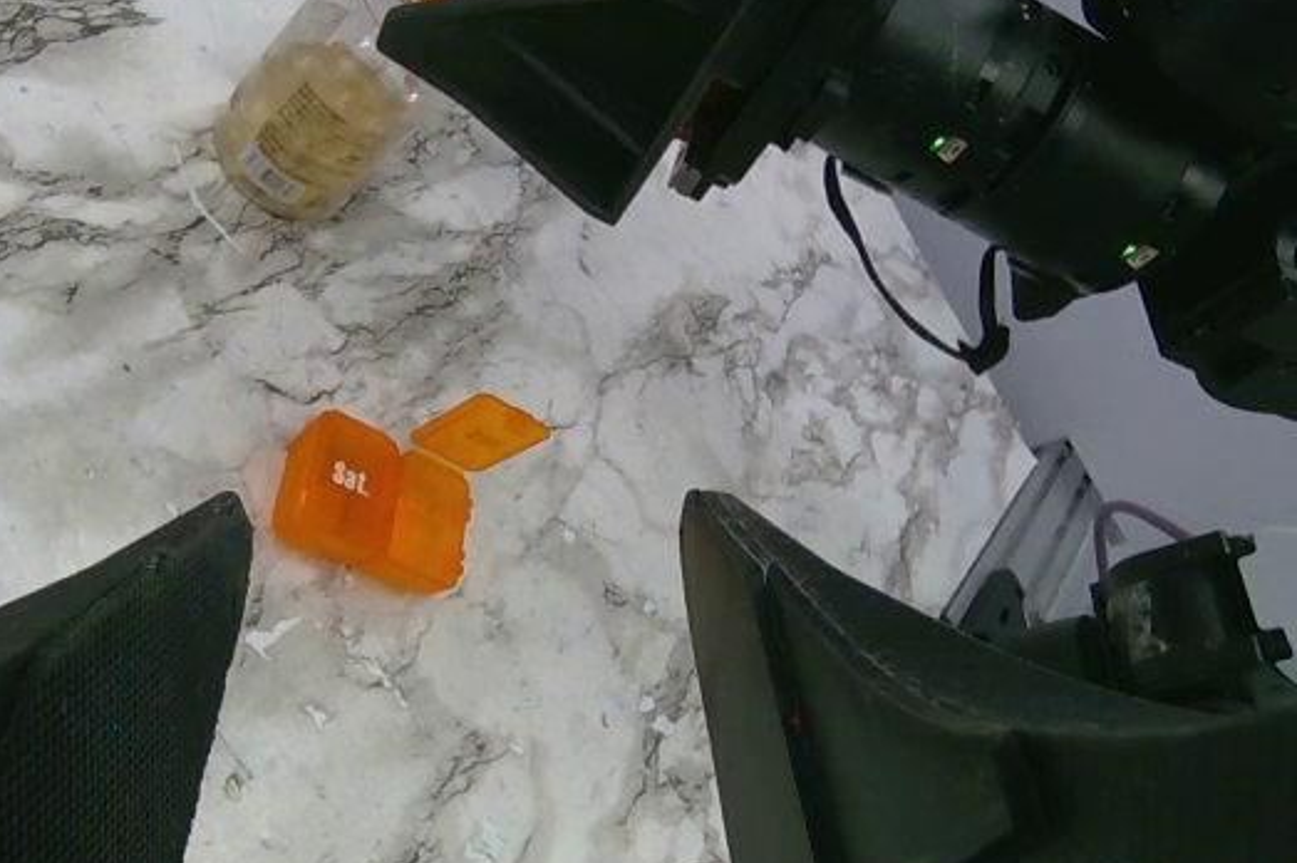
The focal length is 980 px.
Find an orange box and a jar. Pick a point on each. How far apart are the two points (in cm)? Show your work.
Orange box: at (363, 504), depth ≈ 28.0 cm
Jar: at (323, 105), depth ≈ 29.7 cm
Gap across the image ≈ 12.1 cm
Depth gap = 29.7 - 28.0 = 1.7 cm
Distance = √(gap across the image² + depth gap²) = √(12.1² + 1.7²) = 12.2 cm
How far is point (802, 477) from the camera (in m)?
0.488
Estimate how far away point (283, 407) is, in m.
0.302
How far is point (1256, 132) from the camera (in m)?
0.220
